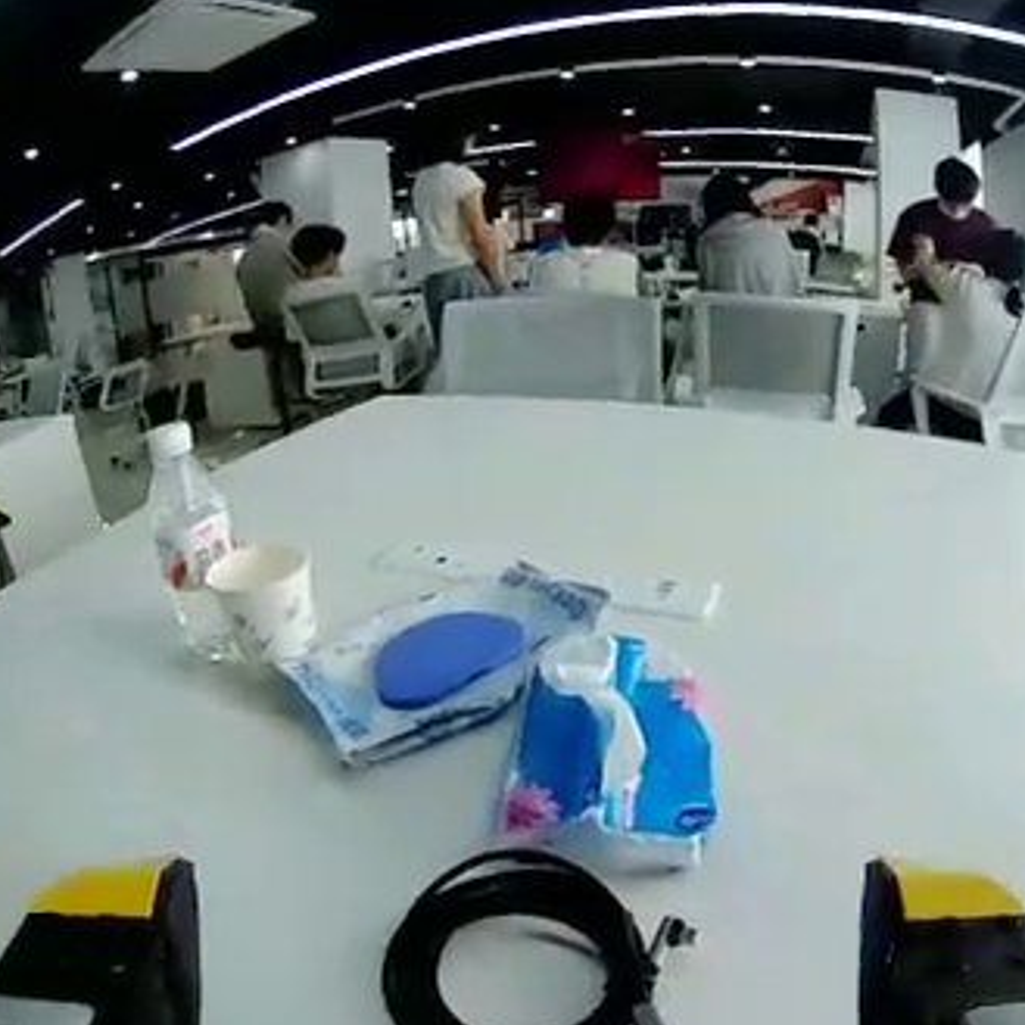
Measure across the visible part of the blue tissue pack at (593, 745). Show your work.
Physical span ≈ 10.7 cm
Endpoints: (520, 726), (713, 776)
Apparent span = √((713 - 520)² + (776 - 726)²) = 199 px
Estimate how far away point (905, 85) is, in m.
3.362
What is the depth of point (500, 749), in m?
0.379
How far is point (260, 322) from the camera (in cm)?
328.3
